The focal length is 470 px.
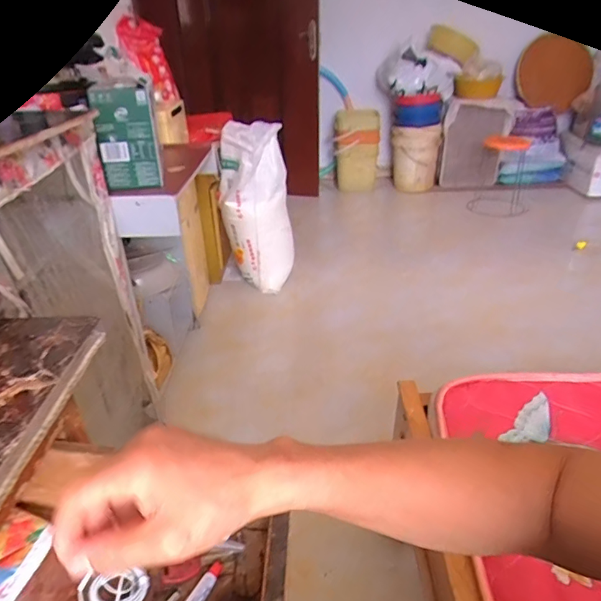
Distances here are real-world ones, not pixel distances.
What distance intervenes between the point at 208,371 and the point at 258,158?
2.715 feet

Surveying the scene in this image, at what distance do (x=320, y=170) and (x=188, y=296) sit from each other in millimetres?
1339

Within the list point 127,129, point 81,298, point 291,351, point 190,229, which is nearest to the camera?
point 81,298

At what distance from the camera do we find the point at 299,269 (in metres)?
2.015

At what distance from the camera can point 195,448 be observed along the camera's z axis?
29.7cm

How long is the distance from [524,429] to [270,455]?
0.679 meters

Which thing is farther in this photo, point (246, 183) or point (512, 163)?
point (512, 163)

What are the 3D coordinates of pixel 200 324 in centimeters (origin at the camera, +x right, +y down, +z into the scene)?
(-38.7, 9.3, 180.5)

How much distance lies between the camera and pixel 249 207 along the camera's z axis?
181.1 centimetres

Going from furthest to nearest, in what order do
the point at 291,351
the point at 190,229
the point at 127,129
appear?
the point at 291,351
the point at 190,229
the point at 127,129

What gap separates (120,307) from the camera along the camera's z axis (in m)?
1.059

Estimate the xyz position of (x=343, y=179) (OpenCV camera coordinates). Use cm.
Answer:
(25.0, -69.9, 268.6)

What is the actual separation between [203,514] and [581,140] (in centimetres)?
215.2

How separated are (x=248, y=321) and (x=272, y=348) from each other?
14.7 centimetres

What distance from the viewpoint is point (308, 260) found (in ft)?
6.654

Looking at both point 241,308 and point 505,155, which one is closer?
point 241,308

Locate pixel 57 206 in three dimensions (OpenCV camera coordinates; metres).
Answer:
(-0.419, -0.162, 0.803)

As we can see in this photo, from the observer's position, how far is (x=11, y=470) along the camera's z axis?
30.9cm

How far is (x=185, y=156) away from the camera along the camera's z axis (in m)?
1.430

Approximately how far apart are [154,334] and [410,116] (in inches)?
69.08

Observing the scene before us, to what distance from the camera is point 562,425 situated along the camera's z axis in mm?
822

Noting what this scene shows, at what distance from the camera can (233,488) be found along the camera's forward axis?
28.8 centimetres

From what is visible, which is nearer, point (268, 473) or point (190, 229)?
point (268, 473)
